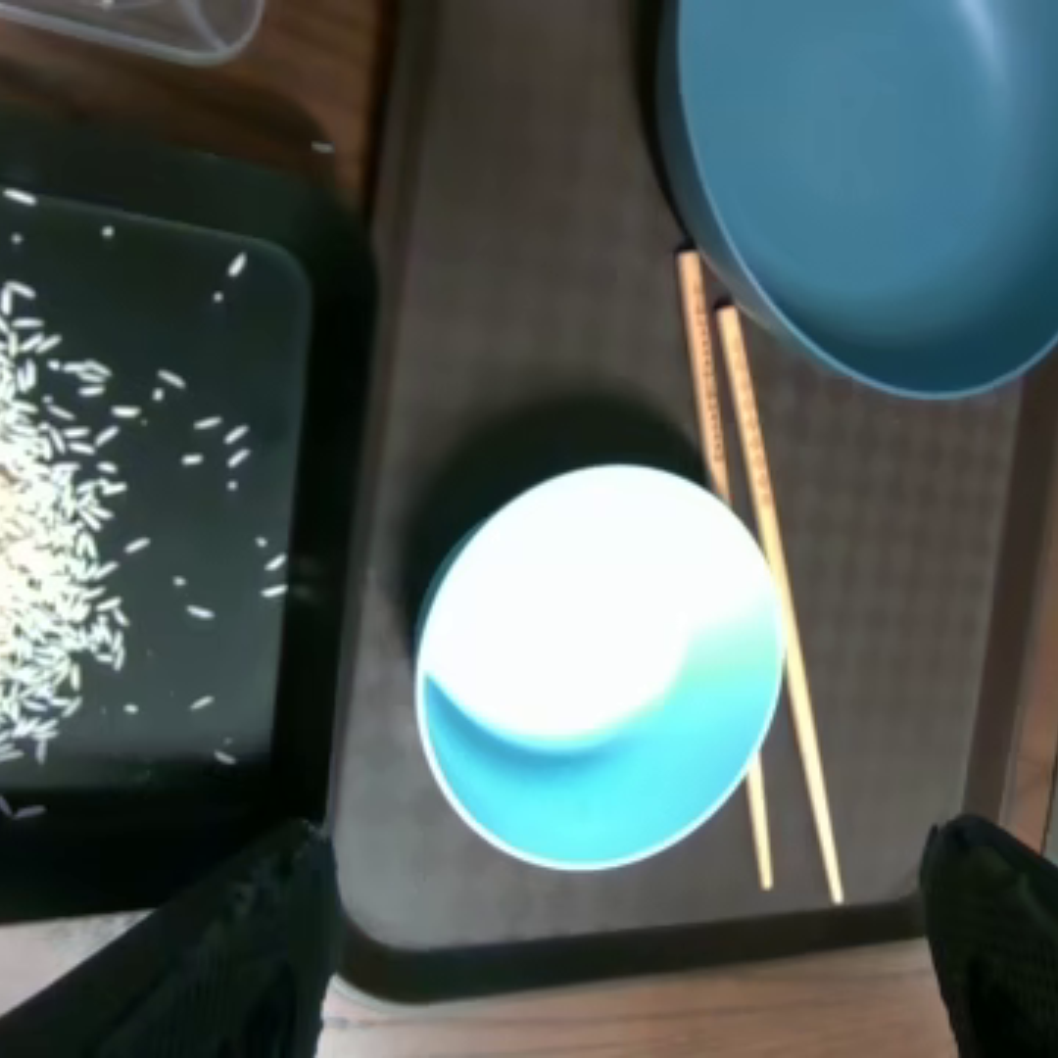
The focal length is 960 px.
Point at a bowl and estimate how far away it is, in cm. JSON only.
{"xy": [601, 645], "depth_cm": 32.7}
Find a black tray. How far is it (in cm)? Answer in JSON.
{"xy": [157, 809], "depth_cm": 27.0}
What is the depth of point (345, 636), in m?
0.259
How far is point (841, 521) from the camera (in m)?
0.377
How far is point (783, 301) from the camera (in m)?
0.344
